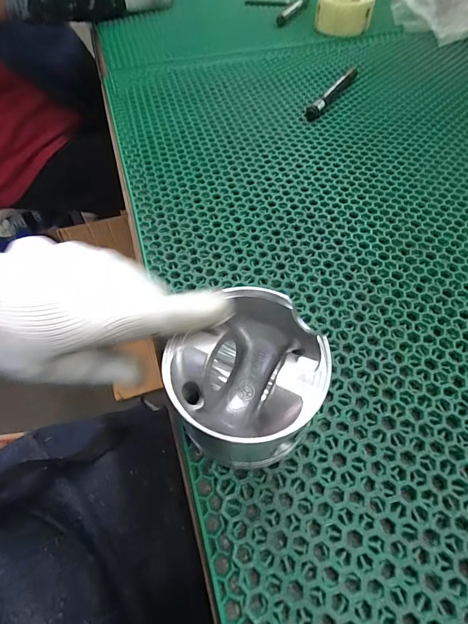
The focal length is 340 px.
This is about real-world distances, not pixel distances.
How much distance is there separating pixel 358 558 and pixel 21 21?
0.852m

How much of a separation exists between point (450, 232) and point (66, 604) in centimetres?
44.2

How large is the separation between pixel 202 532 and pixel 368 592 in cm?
9.6

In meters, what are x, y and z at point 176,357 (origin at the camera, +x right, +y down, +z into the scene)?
(-0.032, 0.025, 0.188)

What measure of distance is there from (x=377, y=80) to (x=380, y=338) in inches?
18.47

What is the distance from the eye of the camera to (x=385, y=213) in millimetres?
344

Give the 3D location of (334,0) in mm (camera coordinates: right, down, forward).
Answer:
(170, -527, 579)

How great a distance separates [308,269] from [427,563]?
0.219 metres

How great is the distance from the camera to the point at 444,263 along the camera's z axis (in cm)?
30.6

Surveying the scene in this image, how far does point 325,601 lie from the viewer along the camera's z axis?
0.181 metres

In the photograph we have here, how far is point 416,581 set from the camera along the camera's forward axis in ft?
0.605

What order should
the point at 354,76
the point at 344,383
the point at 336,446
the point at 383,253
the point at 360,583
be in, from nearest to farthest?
the point at 360,583, the point at 336,446, the point at 344,383, the point at 383,253, the point at 354,76

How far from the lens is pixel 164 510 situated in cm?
36.7

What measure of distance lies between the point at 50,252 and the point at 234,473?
181 millimetres

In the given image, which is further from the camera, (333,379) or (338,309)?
(338,309)

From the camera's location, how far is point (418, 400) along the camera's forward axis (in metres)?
0.239

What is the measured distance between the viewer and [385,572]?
0.188 meters

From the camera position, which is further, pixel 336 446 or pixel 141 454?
pixel 141 454

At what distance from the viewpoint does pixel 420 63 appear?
21.34 inches

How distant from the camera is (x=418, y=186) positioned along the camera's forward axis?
366mm

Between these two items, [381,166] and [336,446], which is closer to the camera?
[336,446]

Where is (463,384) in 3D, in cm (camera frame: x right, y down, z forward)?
(16.5, 5.2, 24.4)

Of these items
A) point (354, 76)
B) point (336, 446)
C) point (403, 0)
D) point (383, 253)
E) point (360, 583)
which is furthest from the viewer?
point (403, 0)
